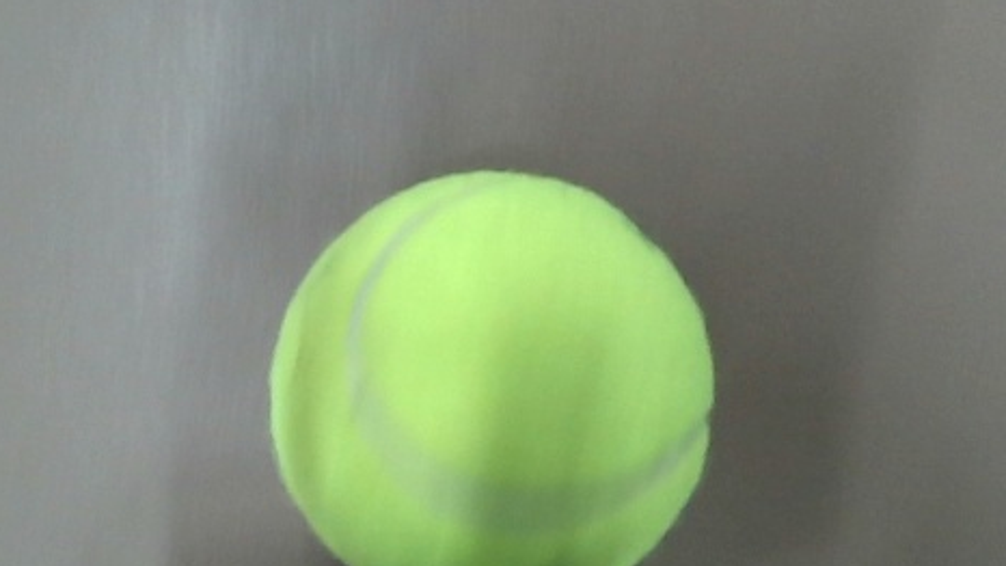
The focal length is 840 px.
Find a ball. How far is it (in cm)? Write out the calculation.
Location: (493, 381)
Opposite edges: (270, 393), (711, 393)
Size in pixels = 711 − 270 = 441 px
True size ≈ 6.3 cm
Depth = focal length × true size ÷ size in pixels = 840 × 6.3 ÷ 441 = 12.0 cm
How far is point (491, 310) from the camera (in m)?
0.11
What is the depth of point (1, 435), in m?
0.15
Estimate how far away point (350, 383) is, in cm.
11.3
